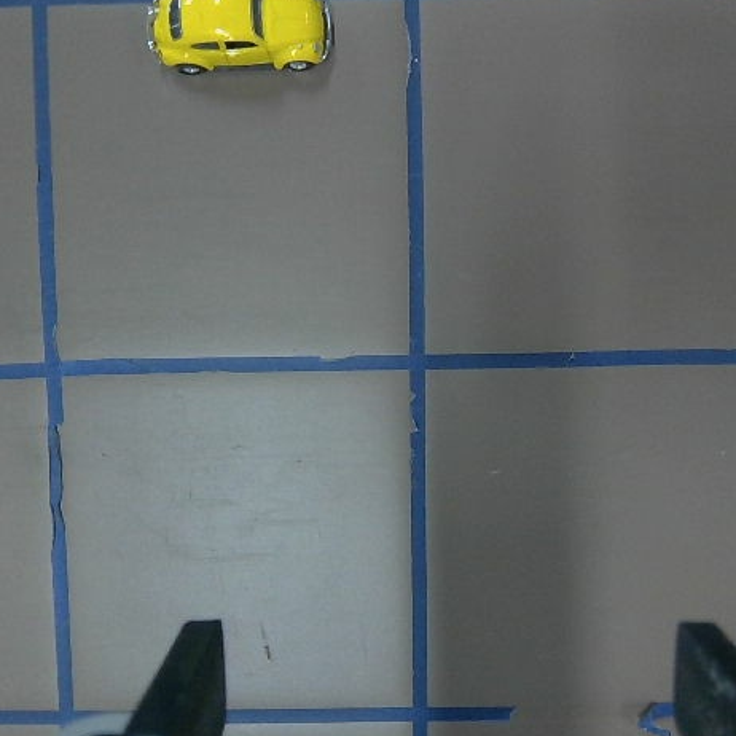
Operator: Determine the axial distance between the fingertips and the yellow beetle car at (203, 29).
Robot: To be level with the yellow beetle car at (203, 29), the gripper must still advance 31.6 centimeters.
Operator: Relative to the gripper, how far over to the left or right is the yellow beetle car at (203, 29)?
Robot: The left/right displacement of the yellow beetle car at (203, 29) relative to the tool tip is 12.5 centimeters to the left.
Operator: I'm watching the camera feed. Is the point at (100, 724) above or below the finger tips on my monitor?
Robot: The point at (100, 724) appears below the finger tips in the image.
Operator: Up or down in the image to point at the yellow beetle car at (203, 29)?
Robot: To face the yellow beetle car at (203, 29) head-on, the arm should shift in its camera frame up.
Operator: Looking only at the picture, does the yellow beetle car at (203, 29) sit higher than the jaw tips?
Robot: Yes.
